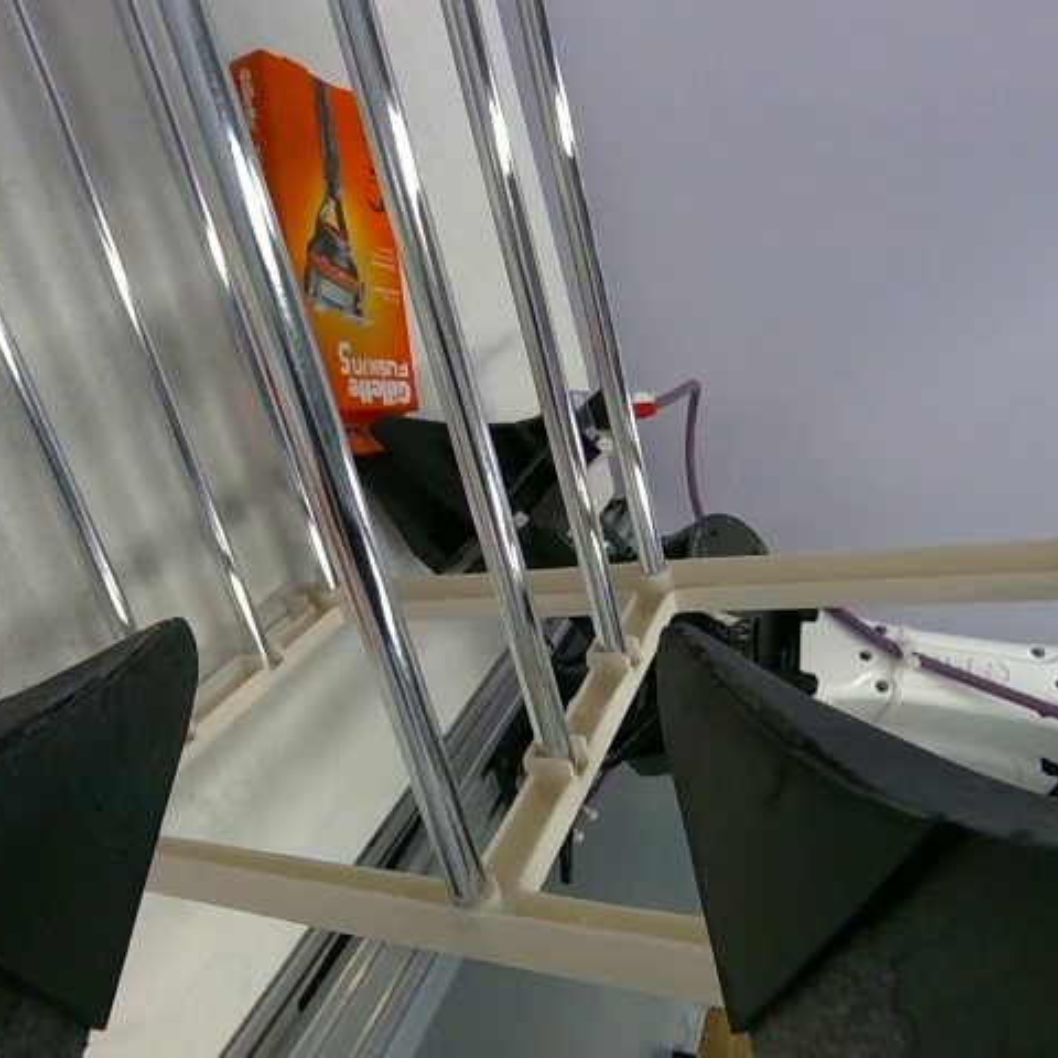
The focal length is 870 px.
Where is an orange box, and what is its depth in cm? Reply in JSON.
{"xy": [303, 120], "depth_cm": 43.0}
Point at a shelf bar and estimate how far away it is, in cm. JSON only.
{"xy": [258, 263], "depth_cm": 13.7}
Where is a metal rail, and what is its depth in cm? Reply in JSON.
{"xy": [430, 307], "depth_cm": 18.3}
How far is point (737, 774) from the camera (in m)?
0.11
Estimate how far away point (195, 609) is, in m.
0.38
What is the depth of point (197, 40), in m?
0.13
